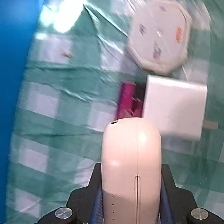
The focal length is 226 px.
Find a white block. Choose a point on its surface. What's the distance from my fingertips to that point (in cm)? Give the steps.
Where the fingertips would meet: at (133, 176), depth ≈ 12.9 cm
White block: at (175, 106), depth ≈ 18.0 cm
Forward = object depth - fingertip depth = 18.0 - 12.9 = 5.1 cm
Right of the fingertips ≈ 3.4 cm
Down from the fingertips ≈ -4.3 cm
Distance = √(forward² + right² + down²) = √(5.1² + 3.4² + (-4.3)²) = 7.5 cm
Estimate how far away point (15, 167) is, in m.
0.224
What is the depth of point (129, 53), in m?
0.208
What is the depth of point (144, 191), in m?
0.097
